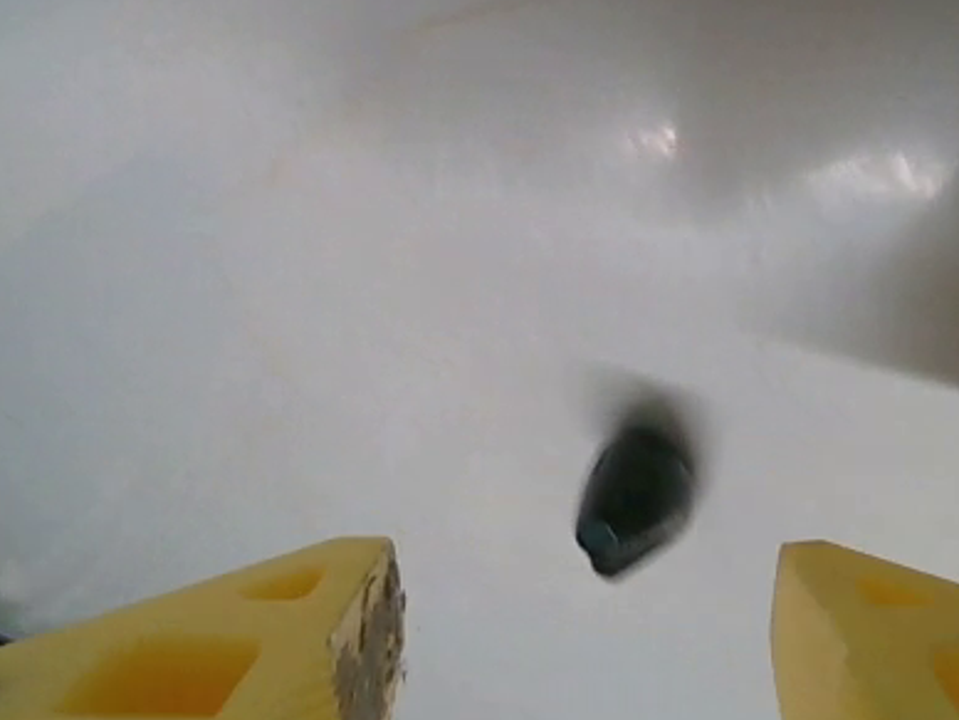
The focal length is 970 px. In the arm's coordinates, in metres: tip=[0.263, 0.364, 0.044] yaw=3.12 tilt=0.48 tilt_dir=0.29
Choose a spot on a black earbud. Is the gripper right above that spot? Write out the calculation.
Black earbud: at (633, 498)
Spot straight below the gripper: (701, 388)
Gap right in the picture ≈ -0.005 m
Gap up in the picture ≈ -0.015 m
Picture right, in the arm's axes = (cos(yaw), sin(yaw)) = (cos(3.12), sin(3.12)) = (-1.000, 0.022)
Picture up, in the arm's axes = (-sin(yaw), cos(yaw)) = (-0.022, -1.000)
Move = gap right * picture right + gap up * picture up = -0.005 * (-1.000, 0.022) + (-0.015) * (-0.022, -1.000) = (0.005, 0.015) m
Target = tip + move = (0.263, 0.364) + (0.005, 0.015) = (0.268, 0.379) m
Distance to move = sqrt(0.005^2 + 0.015^2) = 0.016 m
Lined up (within 0.02 m)? 0.016 < 0.02, so yes
